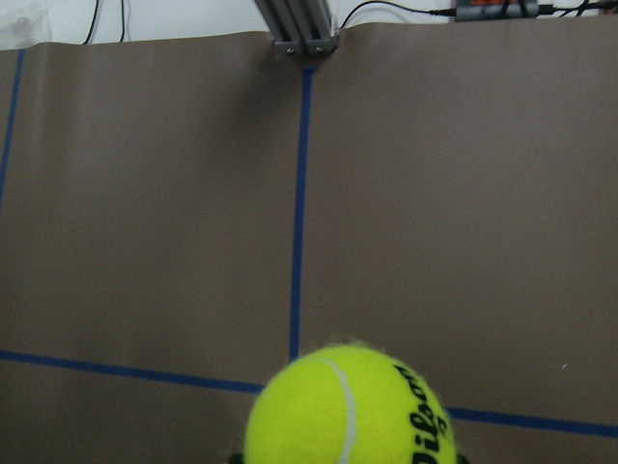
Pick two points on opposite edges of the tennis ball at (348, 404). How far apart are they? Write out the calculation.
Actual size ~ 6.7 cm
Edge pixels: (255, 404), (439, 404)
Size in pixels = 439 - 255 = 184 px
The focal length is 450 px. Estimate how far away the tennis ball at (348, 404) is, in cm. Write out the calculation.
Depth = focal length * actual size / size in pixels = 450 * 6.7 / 184 = 16.4 cm
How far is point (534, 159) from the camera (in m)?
0.428
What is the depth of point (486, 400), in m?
0.409
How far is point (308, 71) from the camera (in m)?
0.496
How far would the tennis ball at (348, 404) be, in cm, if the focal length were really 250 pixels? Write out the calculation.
Depth = focal length * actual size / size in pixels = 250 * 6.7 / 184 = 9.1 cm
